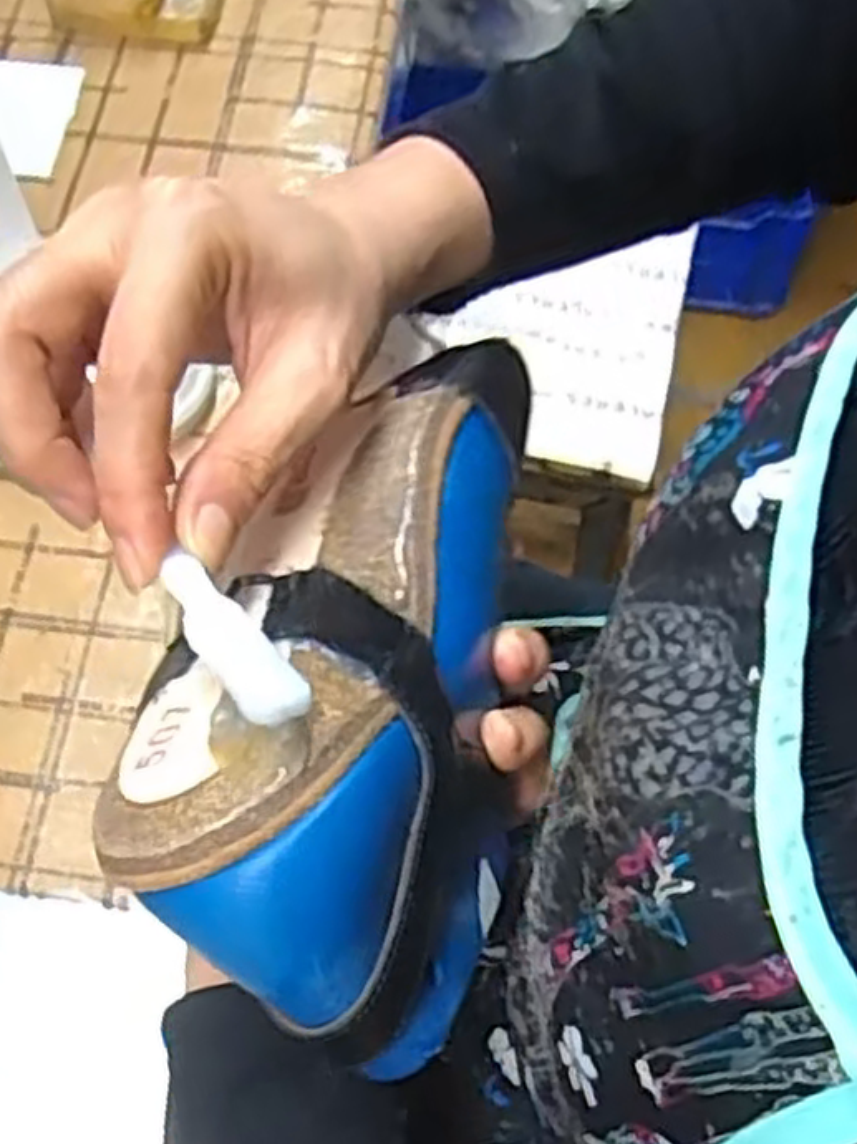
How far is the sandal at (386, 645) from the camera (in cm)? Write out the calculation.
Endpoints: (507, 341), (246, 994)
True size ≈ 17.3 cm
Apparent size = √((507 - 246)² + (994 - 341)²) = 703 px
Focal length ≈ 1150 px
Depth = focal length · true size / apparent size = 1150 · 17.3 / 703 = 28.3 cm
